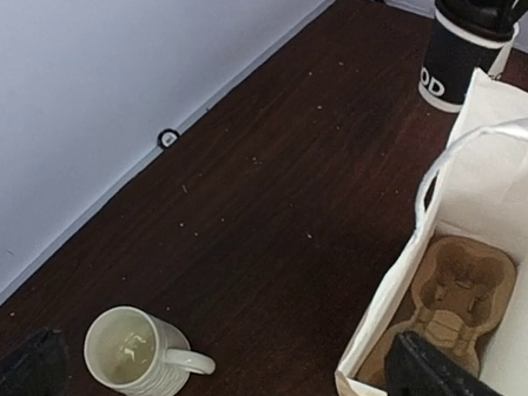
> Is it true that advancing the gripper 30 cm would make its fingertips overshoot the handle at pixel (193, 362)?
yes
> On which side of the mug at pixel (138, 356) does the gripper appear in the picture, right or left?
right
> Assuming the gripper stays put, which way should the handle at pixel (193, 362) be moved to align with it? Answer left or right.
right
